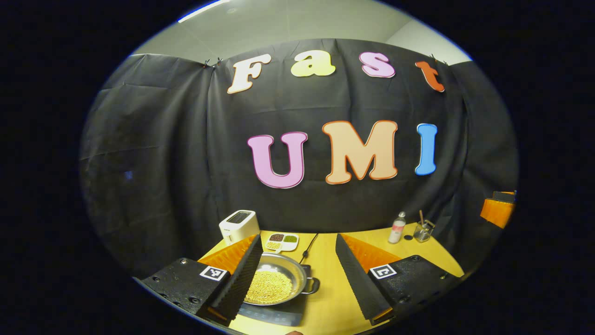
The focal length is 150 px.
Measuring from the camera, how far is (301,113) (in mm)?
634

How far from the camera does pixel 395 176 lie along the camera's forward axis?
58.8cm

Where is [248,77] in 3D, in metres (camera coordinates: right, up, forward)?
(-0.286, 0.619, 0.663)

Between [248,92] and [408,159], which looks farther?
[248,92]

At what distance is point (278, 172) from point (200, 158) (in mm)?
485

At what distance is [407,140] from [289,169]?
0.592 meters

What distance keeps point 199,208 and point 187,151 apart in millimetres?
379

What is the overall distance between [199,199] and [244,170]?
354 mm

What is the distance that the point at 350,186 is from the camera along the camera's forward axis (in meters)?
0.638

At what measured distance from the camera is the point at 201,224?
701mm

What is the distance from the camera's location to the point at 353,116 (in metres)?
0.590

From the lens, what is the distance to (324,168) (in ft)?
2.124

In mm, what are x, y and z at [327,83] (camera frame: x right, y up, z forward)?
(145, 484, 591)

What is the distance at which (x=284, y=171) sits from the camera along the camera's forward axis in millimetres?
683

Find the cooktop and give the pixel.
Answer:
(279,314)

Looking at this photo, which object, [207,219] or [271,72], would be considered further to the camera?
[207,219]

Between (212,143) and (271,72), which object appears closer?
(271,72)

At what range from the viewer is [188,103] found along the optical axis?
60.8 cm
